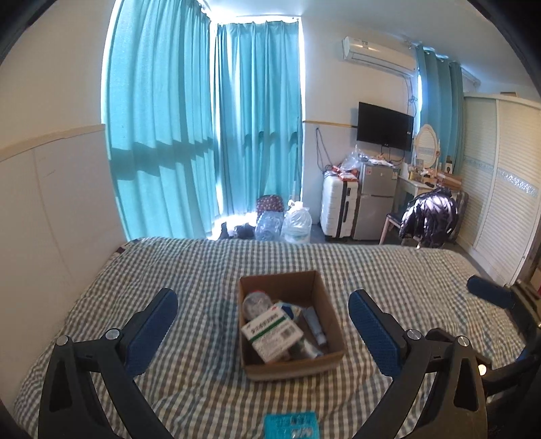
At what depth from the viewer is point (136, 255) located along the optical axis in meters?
0.664

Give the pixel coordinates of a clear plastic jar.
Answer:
(254, 303)

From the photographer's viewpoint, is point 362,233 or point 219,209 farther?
point 219,209

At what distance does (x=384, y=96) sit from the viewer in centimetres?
163.9

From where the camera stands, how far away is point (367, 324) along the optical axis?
84 mm

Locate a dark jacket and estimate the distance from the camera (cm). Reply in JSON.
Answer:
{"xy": [429, 216], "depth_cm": 110.0}

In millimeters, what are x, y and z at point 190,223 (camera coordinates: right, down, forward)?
(-551, -60, 1545)

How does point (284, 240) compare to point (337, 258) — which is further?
point (284, 240)

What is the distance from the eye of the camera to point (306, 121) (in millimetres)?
1933

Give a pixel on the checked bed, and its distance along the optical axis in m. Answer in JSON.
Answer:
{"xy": [203, 270], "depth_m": 0.634}

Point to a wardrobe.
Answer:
[504,189]

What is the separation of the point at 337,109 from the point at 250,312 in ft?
7.170

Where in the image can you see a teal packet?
(291, 425)

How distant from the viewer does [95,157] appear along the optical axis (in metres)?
0.518

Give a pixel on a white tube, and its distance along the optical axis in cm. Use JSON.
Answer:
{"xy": [314, 325], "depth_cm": 45.5}

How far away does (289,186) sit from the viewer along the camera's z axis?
7.795 ft

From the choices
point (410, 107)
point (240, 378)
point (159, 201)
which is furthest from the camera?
point (410, 107)

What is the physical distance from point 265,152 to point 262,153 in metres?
0.043

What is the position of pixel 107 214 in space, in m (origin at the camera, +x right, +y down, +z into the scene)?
(-0.578, -0.064, 0.619)

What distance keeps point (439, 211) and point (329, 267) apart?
1123mm

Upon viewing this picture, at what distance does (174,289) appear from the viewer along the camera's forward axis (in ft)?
1.830

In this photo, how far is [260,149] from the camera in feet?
7.262

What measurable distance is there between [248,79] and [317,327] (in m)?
2.330
